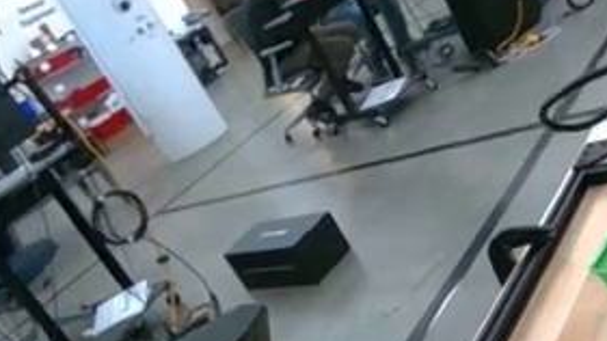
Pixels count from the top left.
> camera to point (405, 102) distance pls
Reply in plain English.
It's about 14.6 feet away.
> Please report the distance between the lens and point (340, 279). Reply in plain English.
It's roughly 9.4 feet from the lens.
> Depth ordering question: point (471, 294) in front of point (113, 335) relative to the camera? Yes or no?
Yes
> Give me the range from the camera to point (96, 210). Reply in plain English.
I'd say 12.1 feet.
